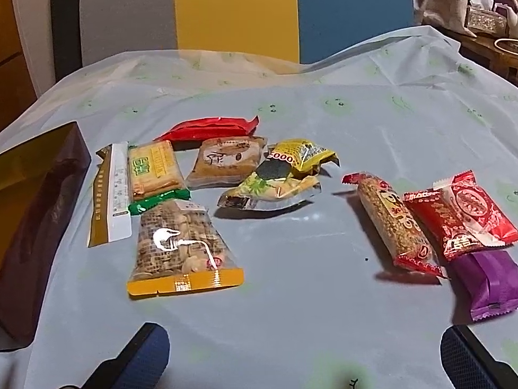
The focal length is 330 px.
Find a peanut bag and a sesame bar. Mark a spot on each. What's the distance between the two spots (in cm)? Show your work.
Peanut bag: pixel (180, 245), depth ~ 21.1 cm
Sesame bar: pixel (388, 224), depth ~ 22.8 cm
Difference in the image plane ~ 14.5 cm
Depth difference = 22.8 - 21.1 = 1.7 cm
Straight-line distance = sqrt(difference in the image plane**2 + depth difference**2) = sqrt(14.5**2 + 1.7**2) = 14.6 cm
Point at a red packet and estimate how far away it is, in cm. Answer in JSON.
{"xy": [464, 214], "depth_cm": 24.6}
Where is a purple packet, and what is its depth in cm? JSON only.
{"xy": [495, 283], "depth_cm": 17.8}
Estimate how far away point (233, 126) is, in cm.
34.3
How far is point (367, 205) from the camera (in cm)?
25.3
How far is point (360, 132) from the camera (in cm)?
37.0
